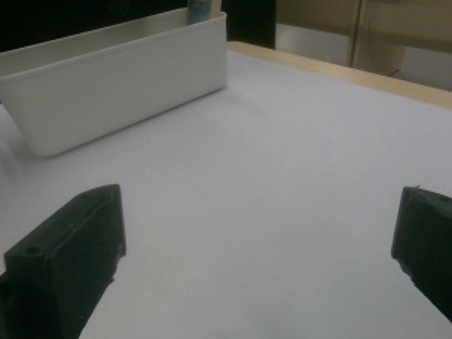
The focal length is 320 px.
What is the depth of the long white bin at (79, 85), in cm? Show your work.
True size ~ 25.5 cm
Edge pixels: (7, 109), (225, 54)
Size in the image = sqrt((225 - 7)**2 + (109 - 54)**2) = 225 px
Distance = focal length * true size / size in the image = 320 * 25.5 / 225 = 36.3 cm
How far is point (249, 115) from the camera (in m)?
0.390
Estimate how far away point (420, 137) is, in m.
0.325
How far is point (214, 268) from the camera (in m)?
0.224
